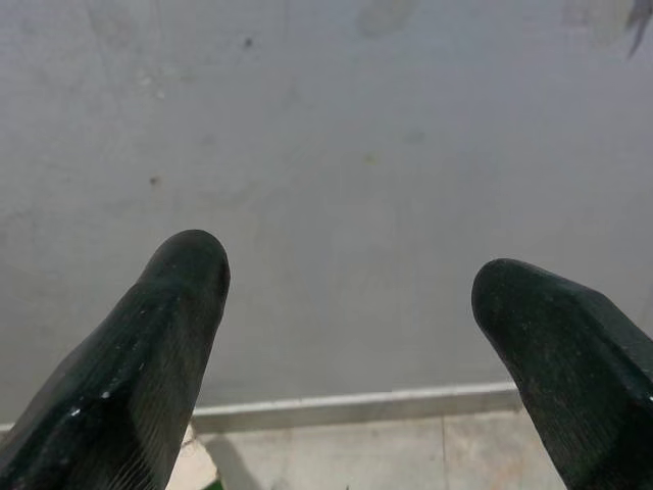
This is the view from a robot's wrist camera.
farther from camera: pixel (160, 120) than pixel (192, 395)? (Y/N)
=> Y
Can you tell how far pixel (402, 76) is from the camera?
=> approx. 0.546 m
How long would a straight line from pixel (185, 390) to pixel (402, 76) be?
=> approx. 0.546 m
Camera distance of pixel (215, 83)?
=> approx. 0.536 m
Estimate how far from the lens pixel (450, 55) is.
=> approx. 0.536 m
